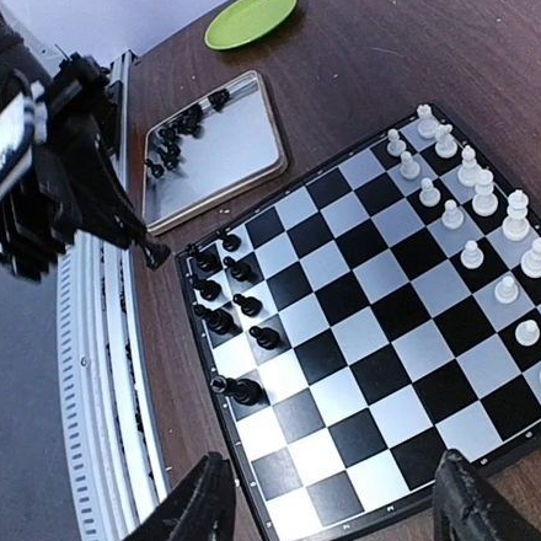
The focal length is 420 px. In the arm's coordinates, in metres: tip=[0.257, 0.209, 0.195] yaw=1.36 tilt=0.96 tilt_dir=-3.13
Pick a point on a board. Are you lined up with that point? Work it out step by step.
Board: pixel (398, 365)
Spot straight below the gripper: (415, 464)
Error right in the picture ≈ -0.007 m
Error up in the picture ≈ 0.066 m
Picture right, in the arm's axes = (cos(yaw), sin(yaw)) = (cos(1.36), sin(1.36)) = (0.209, 0.978)
Picture up, in the arm's axes = (-sin(yaw), cos(yaw)) = (-0.978, 0.209)
Move = error right × picture right + error up × picture up = -0.007 × (0.209, 0.978) + 0.066 × (-0.978, 0.209) = (-0.066, 0.007) m
Goal = tip + move = (0.257, 0.209) + (-0.066, 0.007) = (0.191, 0.216) m
Distance to move = √((-0.066)² + 0.007²) = 0.066 m
Lined up (within 0.02 m)? 0.066 ≥ 0.02, so no
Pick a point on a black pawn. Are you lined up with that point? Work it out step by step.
Black pawn: pixel (267, 338)
Spot straight below the gripper: (415, 464)
Error right in the picture ≈ -0.100 m
Error up in the picture ≈ 0.093 m
Picture right, in the arm's axes = (cos(yaw), sin(yaw)) = (cos(1.36), sin(1.36)) = (0.209, 0.978)
Picture up, in the arm's axes = (-sin(yaw), cos(yaw)) = (-0.978, 0.209)
Move = error right × picture right + error up × picture up = -0.100 × (0.209, 0.978) + 0.093 × (-0.978, 0.209) = (-0.112, -0.078) m
Goal = tip + move = (0.257, 0.209) + (-0.112, -0.078) = (0.145, 0.131) m
Distance to move = √((-0.112)² + (-0.078)²) = 0.136 m
Lined up (within 0.02 m)? 0.136 ≥ 0.02, so no
